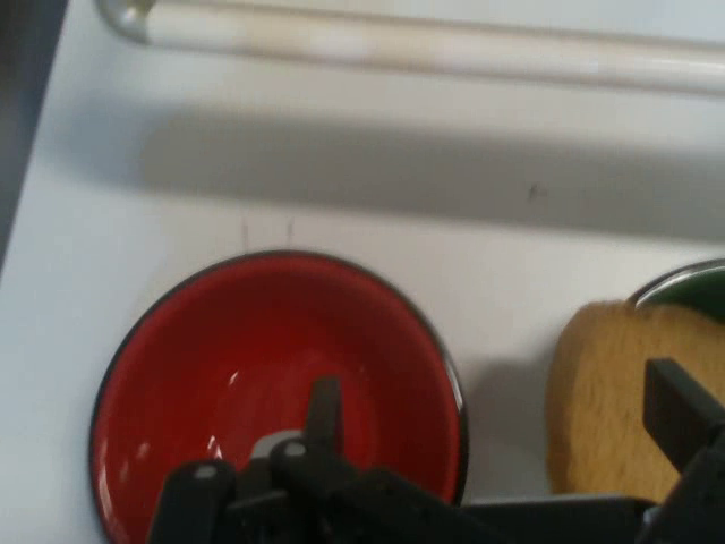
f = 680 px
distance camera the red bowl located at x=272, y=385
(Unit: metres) The camera is 0.339 m from the red bowl located at x=272, y=385.
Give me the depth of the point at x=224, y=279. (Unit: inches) 12.2 in.
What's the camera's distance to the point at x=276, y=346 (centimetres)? Its depth is about 33.9 cm.
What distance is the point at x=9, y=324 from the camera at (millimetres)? 351 mm from the camera.
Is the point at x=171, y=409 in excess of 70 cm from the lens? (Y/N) N.
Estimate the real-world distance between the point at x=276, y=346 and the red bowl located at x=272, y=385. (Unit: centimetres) About 2.0 cm apart.
